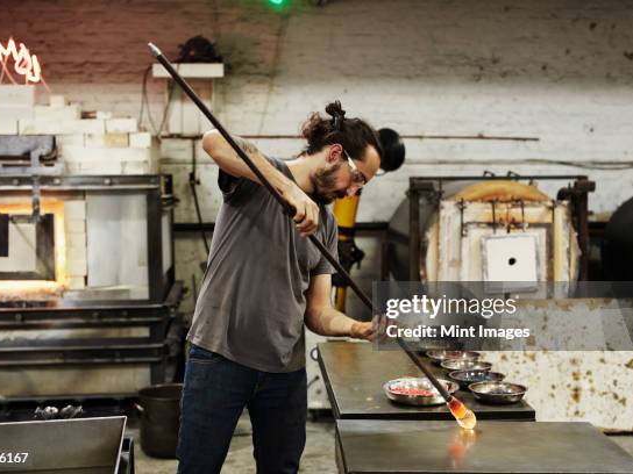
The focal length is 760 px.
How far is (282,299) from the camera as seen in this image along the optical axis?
2538 millimetres

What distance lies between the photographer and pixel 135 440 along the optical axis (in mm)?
5022

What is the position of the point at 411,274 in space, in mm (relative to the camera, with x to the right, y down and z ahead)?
(649, 259, 5191)

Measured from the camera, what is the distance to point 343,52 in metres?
6.37

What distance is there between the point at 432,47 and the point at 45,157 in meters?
3.29

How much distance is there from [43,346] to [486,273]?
118 inches

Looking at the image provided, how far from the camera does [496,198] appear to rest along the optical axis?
508 centimetres

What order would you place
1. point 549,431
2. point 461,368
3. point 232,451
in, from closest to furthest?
point 549,431
point 461,368
point 232,451

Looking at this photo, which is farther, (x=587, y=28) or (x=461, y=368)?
(x=587, y=28)

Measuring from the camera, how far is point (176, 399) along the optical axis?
461 centimetres

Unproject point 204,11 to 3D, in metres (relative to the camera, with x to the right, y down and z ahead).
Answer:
(-0.93, -1.87, 6.23)

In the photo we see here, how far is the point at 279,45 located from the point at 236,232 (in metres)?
4.14

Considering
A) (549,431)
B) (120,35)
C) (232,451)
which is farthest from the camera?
(120,35)

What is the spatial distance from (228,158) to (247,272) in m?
0.38

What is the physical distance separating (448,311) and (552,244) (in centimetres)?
83

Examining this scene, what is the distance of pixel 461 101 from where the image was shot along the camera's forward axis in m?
6.46

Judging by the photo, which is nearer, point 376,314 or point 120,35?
point 376,314

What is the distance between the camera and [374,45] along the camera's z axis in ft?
20.9

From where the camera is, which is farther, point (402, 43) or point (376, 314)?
point (402, 43)

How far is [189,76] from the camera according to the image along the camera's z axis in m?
5.94

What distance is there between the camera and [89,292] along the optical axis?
512cm

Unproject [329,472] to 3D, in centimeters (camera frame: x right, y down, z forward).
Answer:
(8, 138, 445)

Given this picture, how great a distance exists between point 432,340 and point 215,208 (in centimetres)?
238
